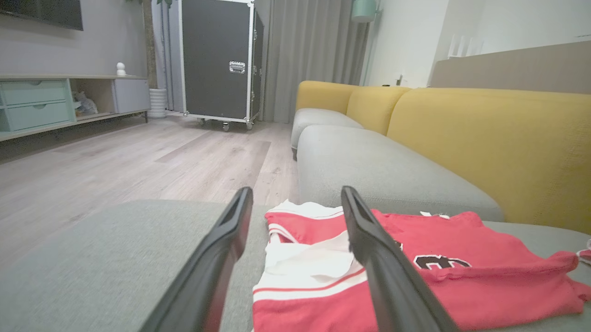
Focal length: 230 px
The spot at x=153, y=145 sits 1.84 m from the camera.
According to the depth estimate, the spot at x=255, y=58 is 2.57 m from the camera.
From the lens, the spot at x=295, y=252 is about 0.27 m away.
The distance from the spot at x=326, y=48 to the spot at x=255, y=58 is 1.30 m.
